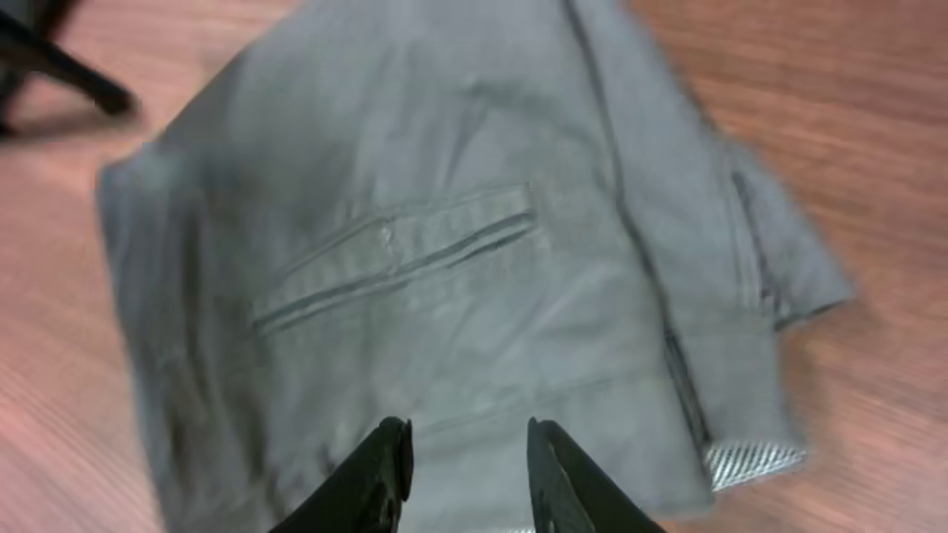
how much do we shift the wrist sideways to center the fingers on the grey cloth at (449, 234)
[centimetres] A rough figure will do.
left by 1 centimetre

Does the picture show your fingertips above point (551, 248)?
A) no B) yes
A

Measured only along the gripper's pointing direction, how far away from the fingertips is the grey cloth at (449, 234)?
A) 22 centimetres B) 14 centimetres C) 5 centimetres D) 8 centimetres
B

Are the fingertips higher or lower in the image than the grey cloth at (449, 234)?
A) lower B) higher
A

